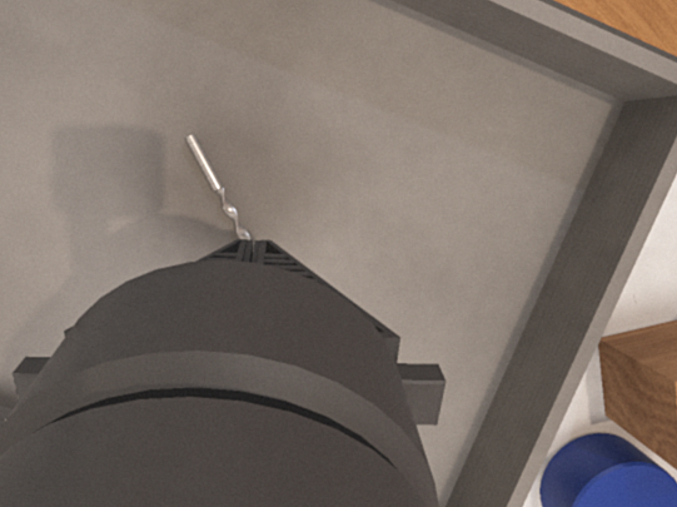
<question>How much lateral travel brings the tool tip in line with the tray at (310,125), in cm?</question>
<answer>2.1 to the right</answer>
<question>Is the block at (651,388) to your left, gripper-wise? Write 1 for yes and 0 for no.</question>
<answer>0</answer>
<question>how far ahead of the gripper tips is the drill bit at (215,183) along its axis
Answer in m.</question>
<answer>0.029</answer>
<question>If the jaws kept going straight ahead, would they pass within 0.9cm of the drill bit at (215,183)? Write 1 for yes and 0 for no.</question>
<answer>0</answer>
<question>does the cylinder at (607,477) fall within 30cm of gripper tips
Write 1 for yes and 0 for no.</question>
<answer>1</answer>
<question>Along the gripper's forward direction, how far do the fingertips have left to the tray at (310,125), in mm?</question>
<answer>42</answer>
